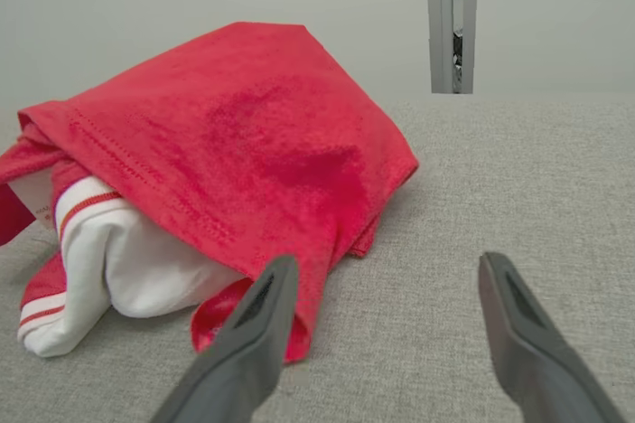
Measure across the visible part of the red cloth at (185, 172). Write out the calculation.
Real size ≈ 13.4 cm
Endpoints: (66, 101), (336, 262)
Size in the image = sqrt((336 - 66)^2 + (262 - 101)^2) = 314 px
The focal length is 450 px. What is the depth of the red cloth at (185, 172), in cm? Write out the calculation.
Distance = focal length * real size / size in the image = 450 * 13.4 / 314 = 19.2 cm
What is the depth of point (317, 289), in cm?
19.3
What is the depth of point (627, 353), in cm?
17.1
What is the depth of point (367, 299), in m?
0.202
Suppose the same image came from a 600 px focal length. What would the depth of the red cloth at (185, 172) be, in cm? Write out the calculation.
Distance = focal length * real size / size in the image = 600 * 13.4 / 314 = 25.6 cm
